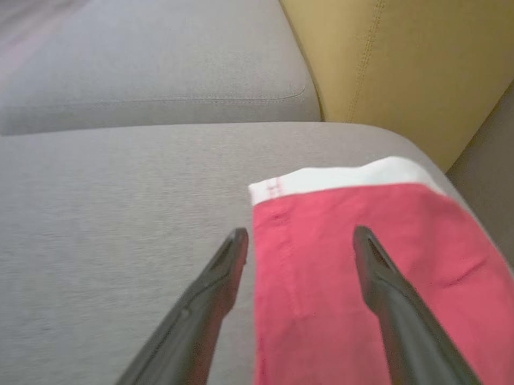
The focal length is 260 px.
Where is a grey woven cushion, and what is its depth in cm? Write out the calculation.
Position in the image: (152, 62)
Edge pixels: (21, 68), (301, 56)
Size in the image = √((301 − 21)² + (68 − 56)²) = 280 px
True size ≈ 50.5 cm
Distance from the camera = focal length × true size ÷ size in the image = 260 × 50.5 ÷ 280 = 46.9 cm
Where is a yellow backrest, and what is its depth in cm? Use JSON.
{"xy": [416, 60], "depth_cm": 38.4}
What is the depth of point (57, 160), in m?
0.261
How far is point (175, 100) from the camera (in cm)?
42.1
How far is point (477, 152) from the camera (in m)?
0.546
